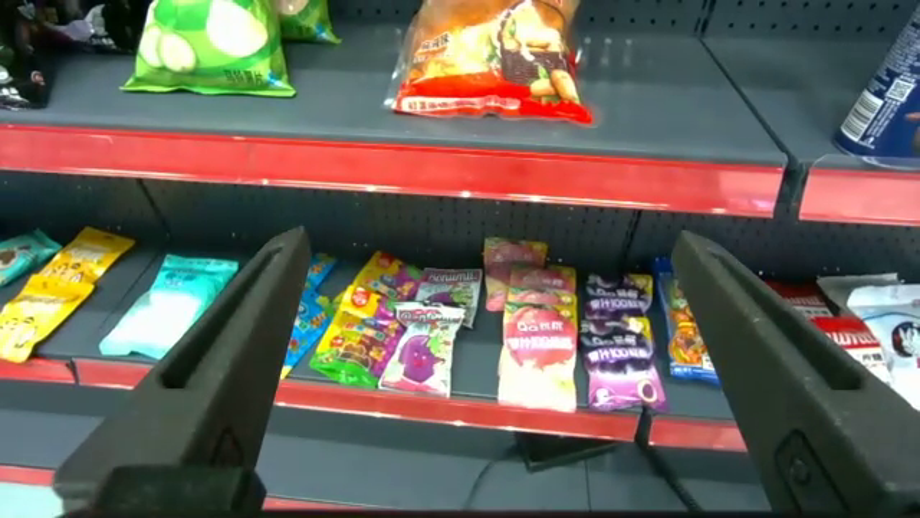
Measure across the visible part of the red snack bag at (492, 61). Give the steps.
Actual size ≈ 15.7 cm
Opposite edges: (400, 61), (574, 61)
Size in the image = 574 − 400 = 174 px
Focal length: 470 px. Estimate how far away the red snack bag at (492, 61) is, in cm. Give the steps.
Depth = focal length × actual size ÷ size in the image = 470 × 15.7 ÷ 174 = 42.4 cm
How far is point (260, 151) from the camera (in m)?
0.400
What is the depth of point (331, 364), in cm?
68.2
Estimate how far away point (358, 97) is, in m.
0.452
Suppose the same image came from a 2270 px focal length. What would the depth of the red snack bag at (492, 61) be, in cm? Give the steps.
Depth = focal length × actual size ÷ size in the image = 2270 × 15.7 ÷ 174 = 204.8 cm
